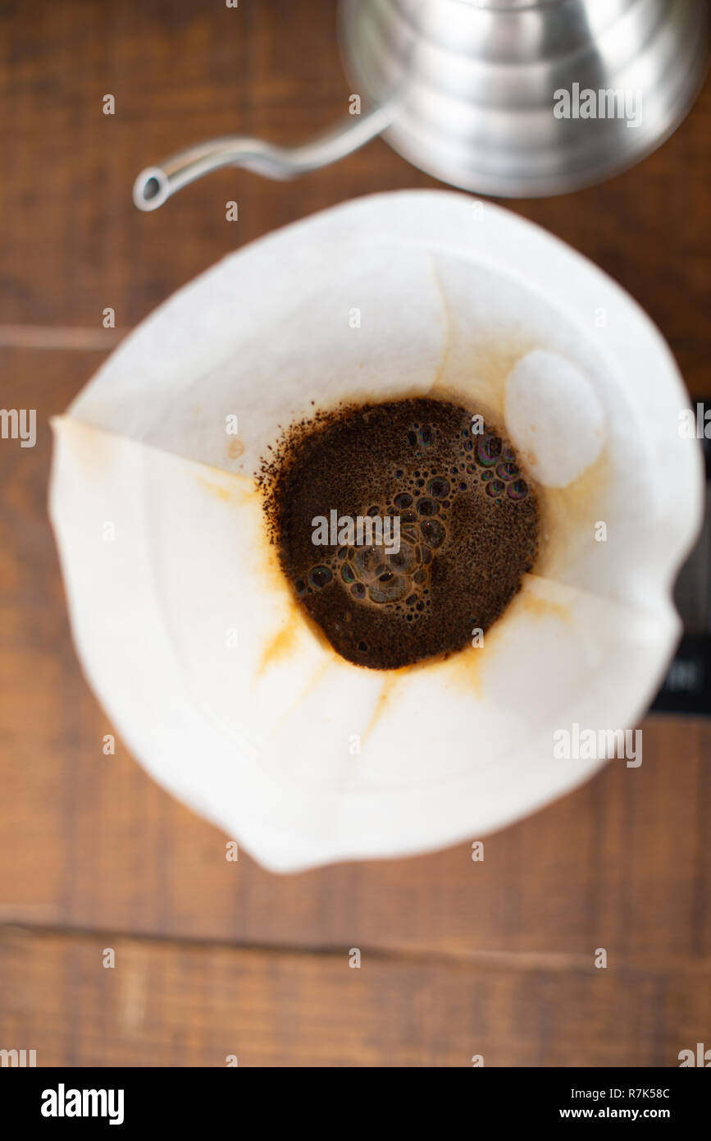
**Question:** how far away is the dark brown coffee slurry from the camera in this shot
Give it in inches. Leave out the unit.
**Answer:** 10.3

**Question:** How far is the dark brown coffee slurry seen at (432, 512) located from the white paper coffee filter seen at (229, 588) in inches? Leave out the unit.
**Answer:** 2.0

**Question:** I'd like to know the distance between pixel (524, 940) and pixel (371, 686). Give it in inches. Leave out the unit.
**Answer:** 3.0

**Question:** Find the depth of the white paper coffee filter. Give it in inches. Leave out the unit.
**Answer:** 9.5

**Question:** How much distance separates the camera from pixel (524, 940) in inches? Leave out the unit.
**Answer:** 10.5

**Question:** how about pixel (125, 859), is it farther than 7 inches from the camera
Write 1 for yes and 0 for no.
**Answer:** 1

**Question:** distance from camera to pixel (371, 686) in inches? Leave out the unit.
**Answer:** 9.6

